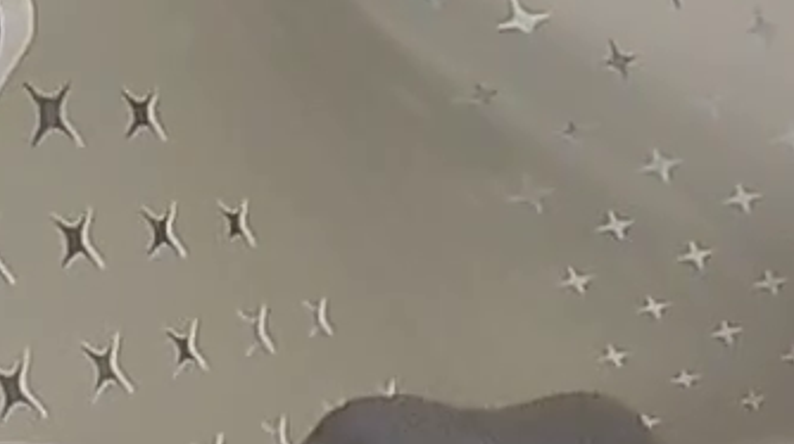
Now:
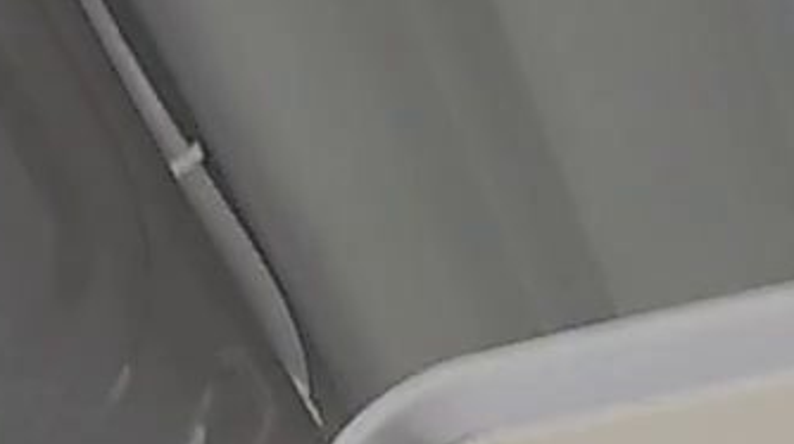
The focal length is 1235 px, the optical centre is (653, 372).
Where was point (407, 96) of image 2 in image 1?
out of view
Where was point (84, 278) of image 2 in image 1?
out of view
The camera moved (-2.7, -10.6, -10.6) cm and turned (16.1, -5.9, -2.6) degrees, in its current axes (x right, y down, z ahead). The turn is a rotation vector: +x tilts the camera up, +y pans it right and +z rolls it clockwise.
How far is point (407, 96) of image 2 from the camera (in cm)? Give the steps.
In image 1: out of view, so can't triangulate
Estimated depth ~ 73.9 cm
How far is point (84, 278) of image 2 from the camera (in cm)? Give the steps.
In image 1: out of view, so can't triangulate
Estimated depth ~ 52.8 cm
